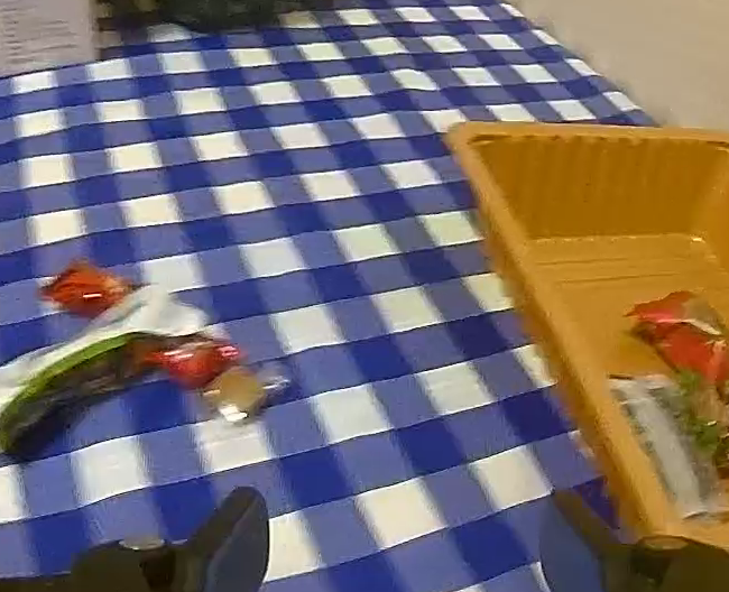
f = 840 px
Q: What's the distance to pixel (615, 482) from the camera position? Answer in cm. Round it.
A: 34 cm
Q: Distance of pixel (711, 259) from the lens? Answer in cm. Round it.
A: 49 cm
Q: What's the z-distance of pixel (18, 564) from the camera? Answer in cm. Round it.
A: 29 cm
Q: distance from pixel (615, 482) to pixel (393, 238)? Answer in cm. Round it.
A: 19 cm
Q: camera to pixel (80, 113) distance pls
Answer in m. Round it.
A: 0.52 m
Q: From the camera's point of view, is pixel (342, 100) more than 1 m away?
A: No
